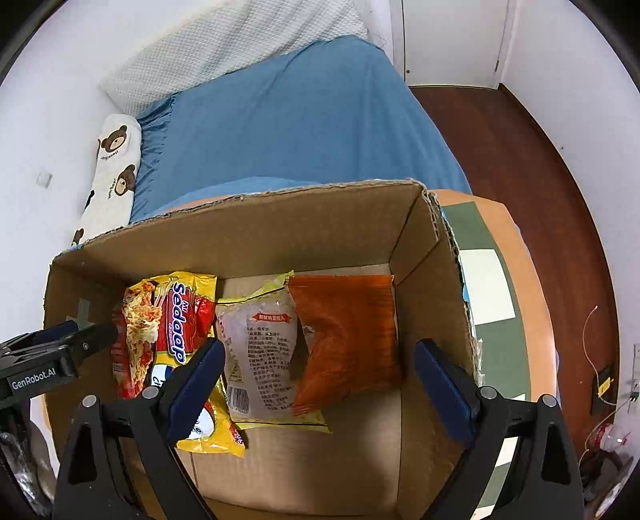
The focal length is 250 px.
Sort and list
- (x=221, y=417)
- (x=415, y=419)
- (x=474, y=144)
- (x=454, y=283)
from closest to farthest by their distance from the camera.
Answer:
(x=454, y=283) → (x=415, y=419) → (x=221, y=417) → (x=474, y=144)

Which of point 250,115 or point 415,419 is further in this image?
point 250,115

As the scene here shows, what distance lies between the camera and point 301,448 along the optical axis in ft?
0.618

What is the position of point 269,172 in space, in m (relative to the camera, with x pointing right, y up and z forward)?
(-0.169, 0.339, 0.800)

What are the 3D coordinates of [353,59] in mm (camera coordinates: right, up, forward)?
(177, 1065, 897)

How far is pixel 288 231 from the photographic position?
16.4 centimetres

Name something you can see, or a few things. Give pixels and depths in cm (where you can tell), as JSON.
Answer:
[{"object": "open cardboard box", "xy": [432, 280], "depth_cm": 13.5}, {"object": "clear packet", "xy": [260, 352]}, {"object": "yellow noodle pack", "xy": [168, 332], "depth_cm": 20.3}, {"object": "orange packet", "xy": [348, 340], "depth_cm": 17.4}]

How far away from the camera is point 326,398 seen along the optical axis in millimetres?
170

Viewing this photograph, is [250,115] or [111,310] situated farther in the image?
[250,115]

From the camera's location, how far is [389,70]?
2.701 ft

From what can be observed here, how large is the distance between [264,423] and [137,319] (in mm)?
177

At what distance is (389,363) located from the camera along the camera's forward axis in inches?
7.07

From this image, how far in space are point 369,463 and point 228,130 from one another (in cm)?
121.1

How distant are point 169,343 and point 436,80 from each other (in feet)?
7.704

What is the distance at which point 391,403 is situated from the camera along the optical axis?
19.1 cm

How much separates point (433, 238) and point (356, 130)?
77.1cm

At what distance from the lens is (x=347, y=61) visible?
0.902 metres

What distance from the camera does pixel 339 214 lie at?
5.79 inches
